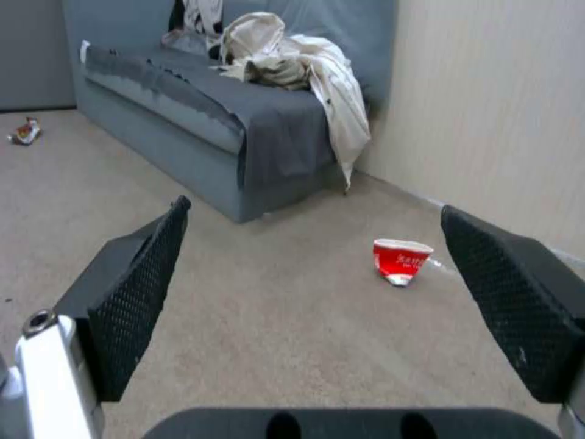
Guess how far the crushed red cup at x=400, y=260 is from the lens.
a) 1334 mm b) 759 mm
b

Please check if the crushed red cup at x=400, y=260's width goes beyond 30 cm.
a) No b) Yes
a

